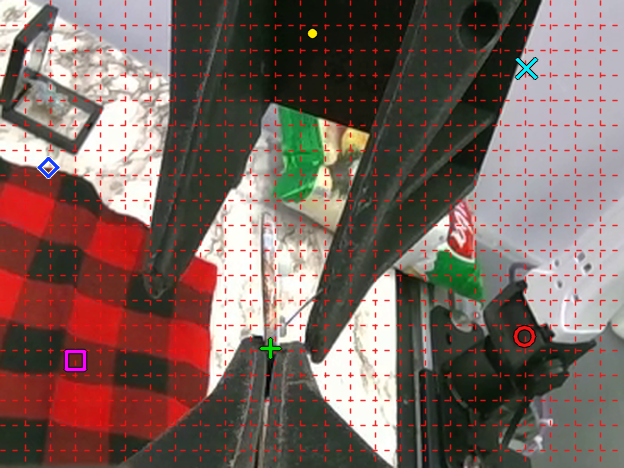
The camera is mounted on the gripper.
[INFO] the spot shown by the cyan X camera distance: 760 millimetres
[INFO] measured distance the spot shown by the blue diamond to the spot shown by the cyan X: 523 millimetres
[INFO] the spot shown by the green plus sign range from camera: 134 millimetres
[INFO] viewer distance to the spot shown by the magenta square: 445 millimetres
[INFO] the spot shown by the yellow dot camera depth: 186 millimetres
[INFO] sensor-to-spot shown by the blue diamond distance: 551 millimetres
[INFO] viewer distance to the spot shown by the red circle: 565 millimetres
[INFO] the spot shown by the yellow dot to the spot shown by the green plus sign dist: 95 millimetres
